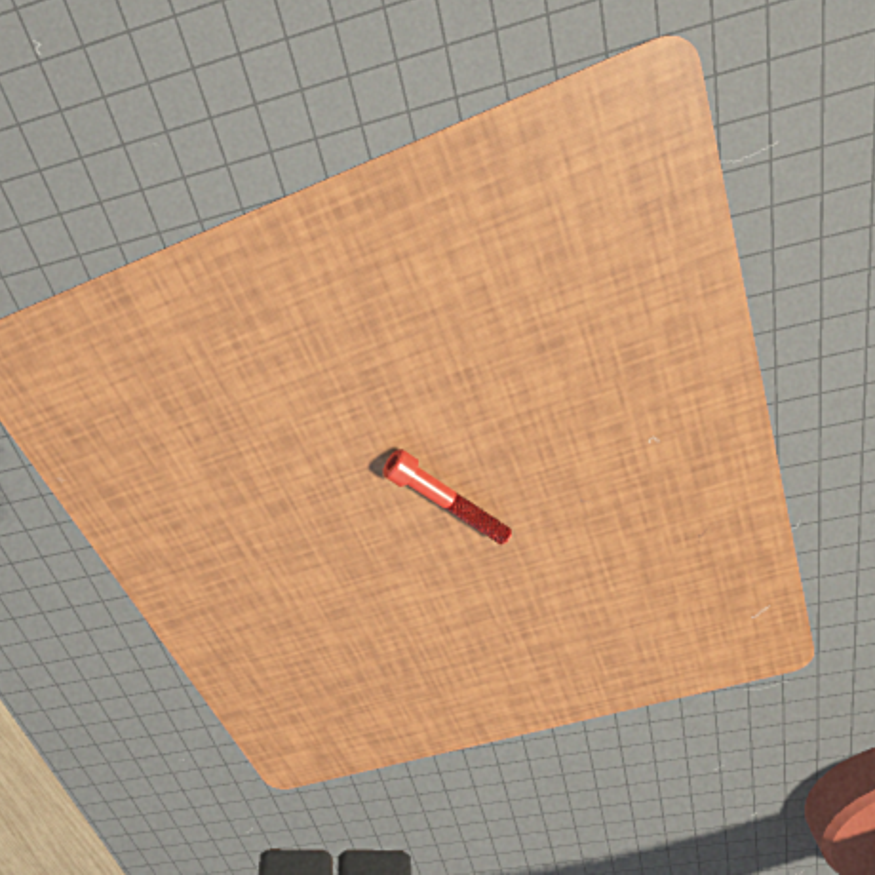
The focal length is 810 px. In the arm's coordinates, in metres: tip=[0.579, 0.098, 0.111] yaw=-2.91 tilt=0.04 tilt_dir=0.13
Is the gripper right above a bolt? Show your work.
Bolt: pixel (444, 495)
Where the gripper would land: (360, 276)
Offset right in the image ≈ 0.033 m
Offset up in the image ≈ -0.082 m
Image right, in the arm's axes = (cos(yaw), sin(yaw)) = (cos(-2.91), sin(-2.91)) = (-0.973, -0.230)
Image up, in the arm's axes = (-sin(yaw), cos(yaw)) = (0.230, -0.973)
Move = offset right × image right + offset up × image up = 0.033 × (-0.973, -0.230) + (-0.082) × (0.230, -0.973) = (-0.051, 0.072) m
New position = tip + move = (0.579, 0.098) + (-0.051, 0.072) = (0.528, 0.170) m
Length of the move = √((-0.051)² + 0.072²) = 0.088 m
Lined up (within 0.02 m)? 0.088 ≥ 0.02, so no
